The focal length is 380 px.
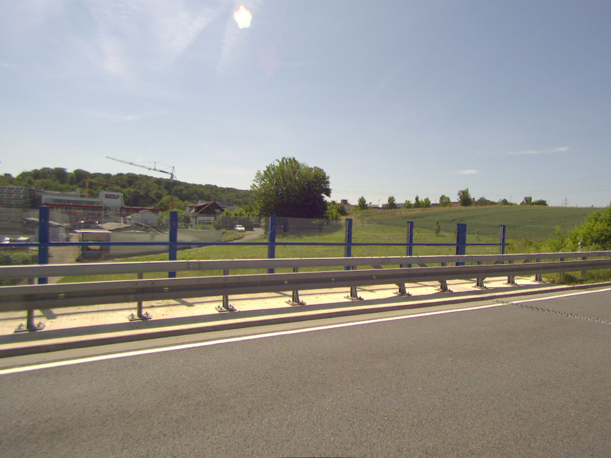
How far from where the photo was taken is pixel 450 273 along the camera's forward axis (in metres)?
8.69

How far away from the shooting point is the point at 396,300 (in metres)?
7.32

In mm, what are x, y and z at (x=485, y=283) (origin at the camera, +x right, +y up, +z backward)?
(4681, -1345, -9571)

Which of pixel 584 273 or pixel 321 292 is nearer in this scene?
pixel 321 292

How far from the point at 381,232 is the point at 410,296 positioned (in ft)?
211

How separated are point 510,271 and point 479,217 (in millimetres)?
71832

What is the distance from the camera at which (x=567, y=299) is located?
7998 mm

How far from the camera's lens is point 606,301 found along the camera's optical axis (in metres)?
7.67

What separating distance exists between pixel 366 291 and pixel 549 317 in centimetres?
336

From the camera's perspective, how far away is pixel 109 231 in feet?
227

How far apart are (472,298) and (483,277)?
2.64 meters

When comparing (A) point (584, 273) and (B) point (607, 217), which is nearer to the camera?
(A) point (584, 273)

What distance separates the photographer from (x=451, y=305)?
7265 millimetres

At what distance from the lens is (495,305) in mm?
7545

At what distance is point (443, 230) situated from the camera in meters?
66.8

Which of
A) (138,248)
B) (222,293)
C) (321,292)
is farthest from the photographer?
(138,248)

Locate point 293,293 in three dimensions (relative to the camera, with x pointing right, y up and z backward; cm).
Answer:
(-21, -115, -694)

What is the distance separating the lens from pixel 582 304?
24.6ft

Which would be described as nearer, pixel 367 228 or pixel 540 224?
pixel 540 224

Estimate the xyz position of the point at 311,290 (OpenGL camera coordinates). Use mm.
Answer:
(129, -1239, -7871)

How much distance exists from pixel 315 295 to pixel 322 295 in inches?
6.1

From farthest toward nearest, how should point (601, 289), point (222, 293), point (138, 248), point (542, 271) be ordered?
1. point (138, 248)
2. point (542, 271)
3. point (601, 289)
4. point (222, 293)

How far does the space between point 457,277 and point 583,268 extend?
5.35m
